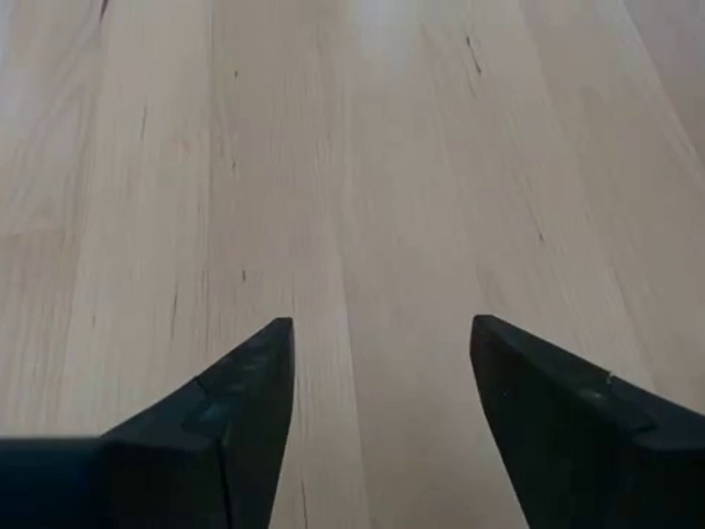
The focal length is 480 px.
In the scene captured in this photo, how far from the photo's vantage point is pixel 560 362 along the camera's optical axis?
8.0 cm

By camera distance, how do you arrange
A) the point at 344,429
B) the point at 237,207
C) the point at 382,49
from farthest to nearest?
1. the point at 382,49
2. the point at 237,207
3. the point at 344,429

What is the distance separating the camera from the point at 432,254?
0.566ft

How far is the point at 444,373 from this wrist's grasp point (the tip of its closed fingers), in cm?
5.5

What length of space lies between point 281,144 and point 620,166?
0.438 ft

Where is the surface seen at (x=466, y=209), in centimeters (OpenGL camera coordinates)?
(4.2, 2.1, -18.0)

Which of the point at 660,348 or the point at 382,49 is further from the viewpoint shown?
the point at 382,49

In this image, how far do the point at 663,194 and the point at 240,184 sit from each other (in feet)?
0.529

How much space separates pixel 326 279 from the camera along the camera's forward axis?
0.168 m

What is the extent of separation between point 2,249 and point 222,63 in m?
0.117

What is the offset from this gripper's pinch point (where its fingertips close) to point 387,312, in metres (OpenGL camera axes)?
(0.006, 0.002, -0.054)

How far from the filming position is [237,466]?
6.5 cm

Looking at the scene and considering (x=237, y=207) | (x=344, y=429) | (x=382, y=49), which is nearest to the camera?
(x=344, y=429)

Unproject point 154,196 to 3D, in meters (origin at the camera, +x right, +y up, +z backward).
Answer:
(-0.076, 0.026, -0.180)

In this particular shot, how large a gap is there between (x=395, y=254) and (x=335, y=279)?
2.4cm

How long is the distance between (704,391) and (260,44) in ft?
0.706

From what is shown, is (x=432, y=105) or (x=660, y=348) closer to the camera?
(x=660, y=348)

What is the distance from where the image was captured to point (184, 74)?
8.08 inches

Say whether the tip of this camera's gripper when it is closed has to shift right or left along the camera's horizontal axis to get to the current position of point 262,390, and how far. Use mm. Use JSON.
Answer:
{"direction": "left", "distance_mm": 20}

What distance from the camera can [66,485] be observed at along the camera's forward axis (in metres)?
0.034

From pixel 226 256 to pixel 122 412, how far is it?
6.2cm

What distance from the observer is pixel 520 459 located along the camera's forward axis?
0.276ft

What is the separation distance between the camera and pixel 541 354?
0.083 metres

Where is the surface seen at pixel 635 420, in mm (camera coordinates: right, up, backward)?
(36, -20, -61)

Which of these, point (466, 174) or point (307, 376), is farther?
point (466, 174)

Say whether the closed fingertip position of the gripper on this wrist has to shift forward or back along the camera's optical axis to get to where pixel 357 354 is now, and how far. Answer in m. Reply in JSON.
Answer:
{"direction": "forward", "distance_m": 0.048}

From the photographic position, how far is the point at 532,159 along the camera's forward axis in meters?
0.189
